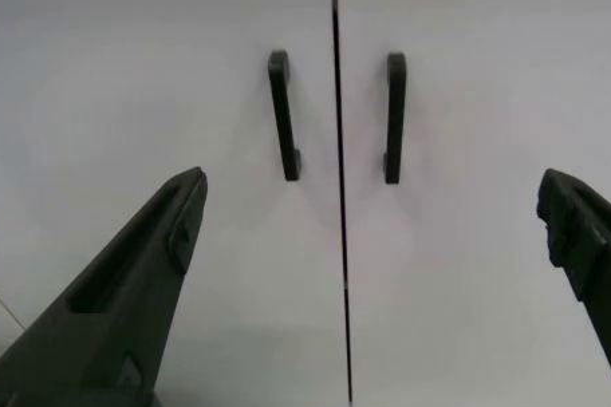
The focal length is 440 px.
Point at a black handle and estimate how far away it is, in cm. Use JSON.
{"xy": [280, 64], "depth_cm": 26.8}
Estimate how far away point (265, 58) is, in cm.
28.3
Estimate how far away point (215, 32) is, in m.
0.275
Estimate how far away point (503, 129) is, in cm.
30.1
